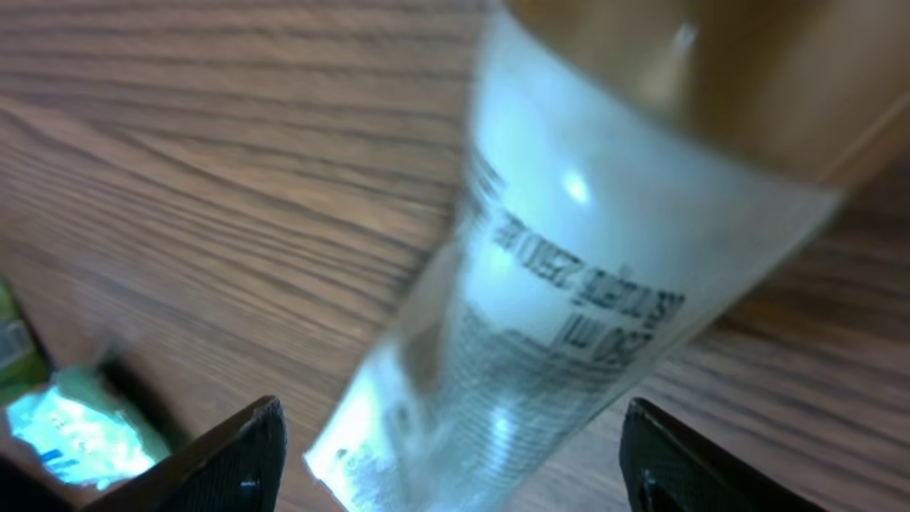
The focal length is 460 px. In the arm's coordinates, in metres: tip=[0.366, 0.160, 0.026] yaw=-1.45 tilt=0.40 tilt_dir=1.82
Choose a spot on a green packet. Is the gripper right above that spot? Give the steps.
Green packet: pixel (23, 364)
Where the gripper would land: (501, 328)
Error right in the image ≈ -0.274 m
Error up in the image ≈ -0.100 m
Image right, in the arm's axes = (cos(yaw), sin(yaw)) = (cos(-1.45), sin(-1.45)) = (0.121, -0.993)
Image up, in the arm's axes = (-sin(yaw), cos(yaw)) = (0.993, 0.121)
Move = error right × image right + error up × image up = -0.274 × (0.121, -0.993) + (-0.100) × (0.993, 0.121) = (-0.132, 0.260) m
Target = tip + move = (0.366, 0.160) + (-0.132, 0.260) = (0.234, 0.420) m
Distance to move = √((-0.132)² + 0.260²) = 0.292 m
Lined up (within 0.02 m)? 0.292 ≥ 0.02, so no
